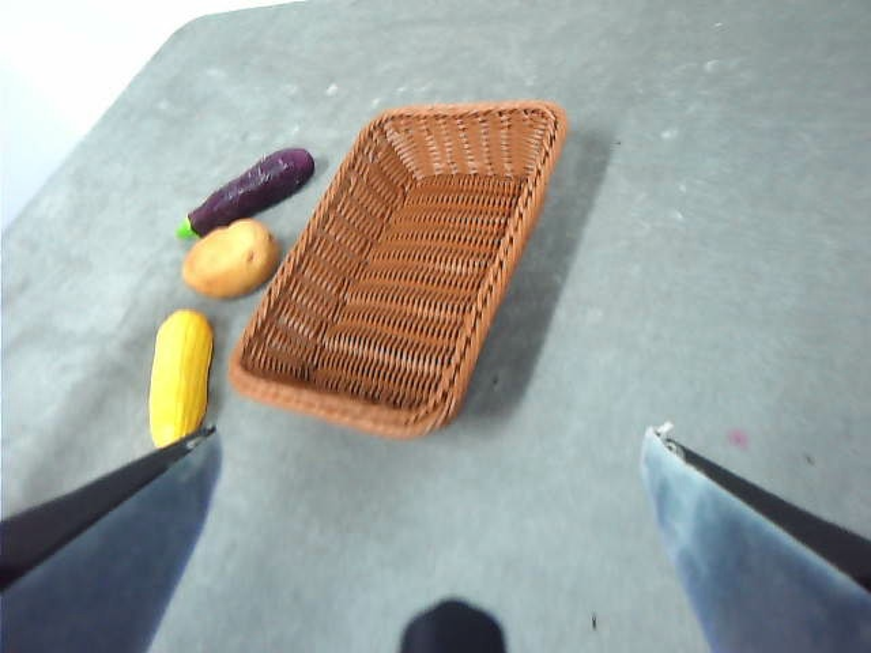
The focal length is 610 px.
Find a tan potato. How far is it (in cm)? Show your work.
Pixel: (233, 259)
Endpoints: (191, 288), (273, 234)
Size in the image = sqrt((273 - 191)^2 + (288 - 234)^2) = 98 px
Physical size: about 8.9 cm
Depth = focal length * physical size / size in the image = 610 * 8.9 / 98 = 55.4 cm
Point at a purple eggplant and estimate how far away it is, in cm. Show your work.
Pixel: (252, 189)
Endpoints: (191, 228), (311, 156)
Size in the image = sqrt((311 - 191)^2 + (228 - 156)^2) = 140 px
Physical size: about 14.6 cm
Depth = focal length * physical size / size in the image = 610 * 14.6 / 140 = 63.6 cm
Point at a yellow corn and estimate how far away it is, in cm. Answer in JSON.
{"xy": [180, 376], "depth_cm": 51.0}
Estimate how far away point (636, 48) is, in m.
0.575
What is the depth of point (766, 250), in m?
0.414
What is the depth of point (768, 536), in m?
0.092
